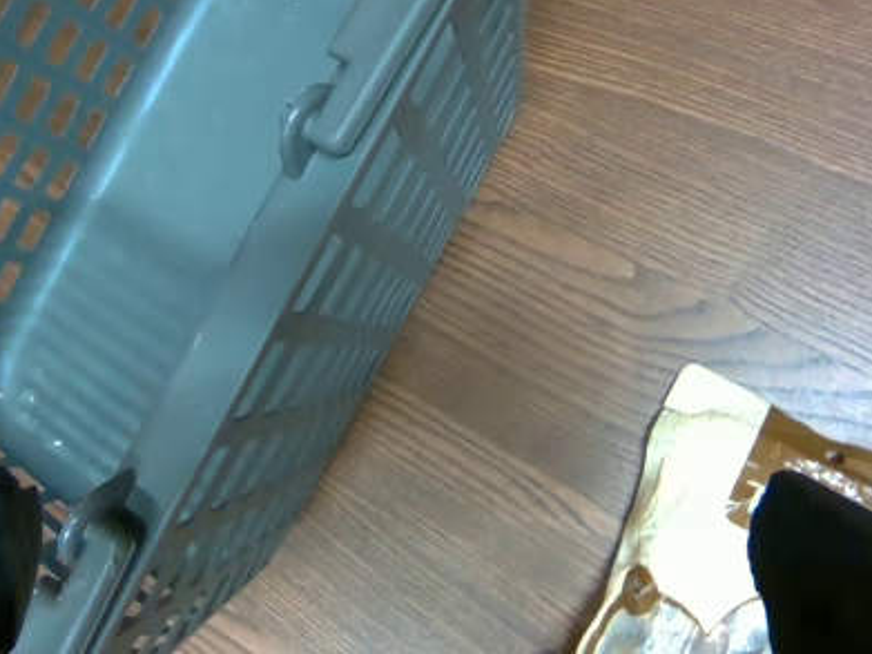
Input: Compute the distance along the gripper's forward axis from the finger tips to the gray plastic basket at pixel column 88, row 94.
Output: Roughly 0.363 metres.
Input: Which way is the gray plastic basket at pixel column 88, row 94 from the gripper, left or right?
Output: I'd say left.
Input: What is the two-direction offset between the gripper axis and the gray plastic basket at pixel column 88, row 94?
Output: The gripper should go 0.175 metres left and 0.033 metres down.
